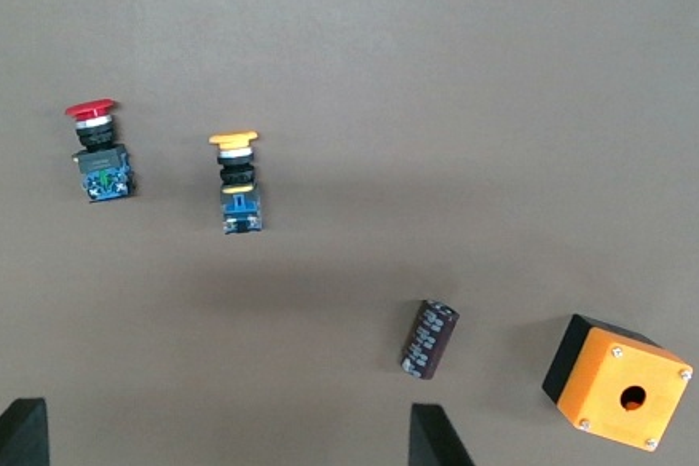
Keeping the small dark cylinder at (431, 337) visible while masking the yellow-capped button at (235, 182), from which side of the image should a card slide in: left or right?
left
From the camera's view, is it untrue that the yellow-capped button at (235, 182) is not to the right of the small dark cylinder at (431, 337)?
no
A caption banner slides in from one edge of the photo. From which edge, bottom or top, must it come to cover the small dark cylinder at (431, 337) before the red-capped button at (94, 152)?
bottom
